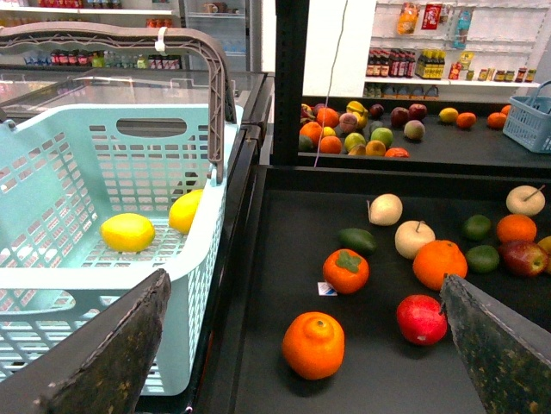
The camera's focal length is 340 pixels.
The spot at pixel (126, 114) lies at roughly 50.2 cm from the camera.
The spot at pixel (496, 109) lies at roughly 172.1 cm from the camera.
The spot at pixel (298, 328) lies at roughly 50.6 cm from the camera.
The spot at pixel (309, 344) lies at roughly 48.6 cm from the camera.
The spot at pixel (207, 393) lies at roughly 37.9 cm from the camera.
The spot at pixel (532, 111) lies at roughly 134.4 cm from the camera.
